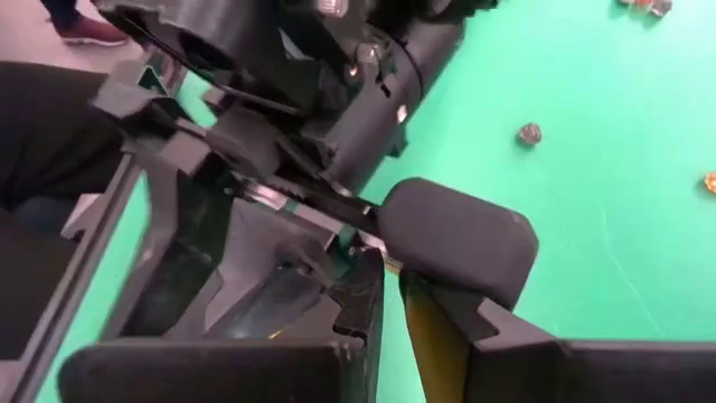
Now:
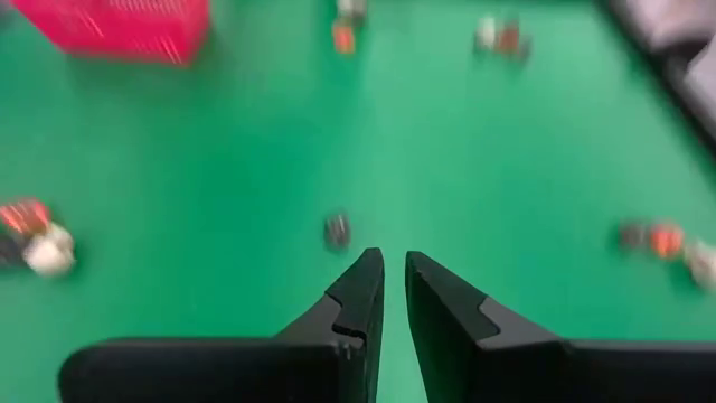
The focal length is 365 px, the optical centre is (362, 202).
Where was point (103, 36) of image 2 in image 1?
out of view
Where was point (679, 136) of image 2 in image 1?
out of view
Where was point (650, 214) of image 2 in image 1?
out of view
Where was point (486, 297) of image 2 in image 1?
on the gripper
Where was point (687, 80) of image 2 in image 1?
out of view
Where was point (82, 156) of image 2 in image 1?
hidden
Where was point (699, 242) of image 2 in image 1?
out of view
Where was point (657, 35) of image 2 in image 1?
out of view
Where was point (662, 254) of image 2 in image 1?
out of view
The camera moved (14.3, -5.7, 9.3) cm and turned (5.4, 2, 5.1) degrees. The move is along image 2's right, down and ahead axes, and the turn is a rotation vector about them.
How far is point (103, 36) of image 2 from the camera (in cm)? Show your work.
In image 1: out of view, so can't triangulate
Depth by eye ≈ 34.3 cm
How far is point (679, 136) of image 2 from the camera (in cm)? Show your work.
In image 1: out of view, so can't triangulate
Depth by eye ≈ 37.6 cm
